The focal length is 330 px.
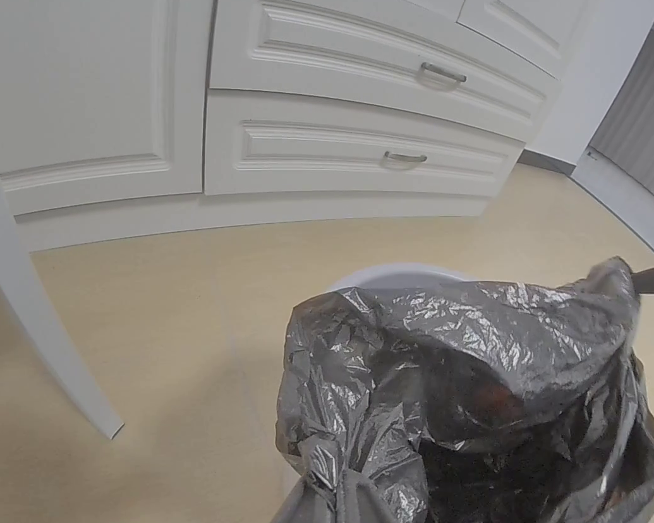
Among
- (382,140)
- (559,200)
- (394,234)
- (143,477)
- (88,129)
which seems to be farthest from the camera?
(559,200)

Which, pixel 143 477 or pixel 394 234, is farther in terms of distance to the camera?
pixel 394 234

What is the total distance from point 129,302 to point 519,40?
872 mm

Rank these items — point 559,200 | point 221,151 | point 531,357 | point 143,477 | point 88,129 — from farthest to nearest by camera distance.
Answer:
point 559,200, point 221,151, point 88,129, point 143,477, point 531,357

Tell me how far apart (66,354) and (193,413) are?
7.19 inches

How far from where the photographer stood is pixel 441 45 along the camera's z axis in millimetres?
509

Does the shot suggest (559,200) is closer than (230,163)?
No

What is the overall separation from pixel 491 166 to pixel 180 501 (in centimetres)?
93.5

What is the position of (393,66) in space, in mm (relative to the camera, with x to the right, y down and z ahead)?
(110, -331, 510)

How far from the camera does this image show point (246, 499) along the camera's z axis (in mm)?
285

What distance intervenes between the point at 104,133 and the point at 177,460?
0.446 metres

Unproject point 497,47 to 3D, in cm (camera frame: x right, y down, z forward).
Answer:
(32.8, -43.0, 54.5)

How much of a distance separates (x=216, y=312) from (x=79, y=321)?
0.204m

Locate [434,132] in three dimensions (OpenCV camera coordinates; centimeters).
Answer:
(22.2, -27.3, 65.2)

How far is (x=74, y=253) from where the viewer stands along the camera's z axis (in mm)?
485

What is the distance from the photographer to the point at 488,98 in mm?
623

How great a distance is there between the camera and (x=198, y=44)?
388 millimetres

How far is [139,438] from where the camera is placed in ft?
1.004

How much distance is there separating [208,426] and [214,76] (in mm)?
459

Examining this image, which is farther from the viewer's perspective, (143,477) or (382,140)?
(382,140)

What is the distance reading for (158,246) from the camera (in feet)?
1.789

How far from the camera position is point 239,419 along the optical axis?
35.4 cm

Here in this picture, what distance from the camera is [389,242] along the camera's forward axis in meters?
0.716
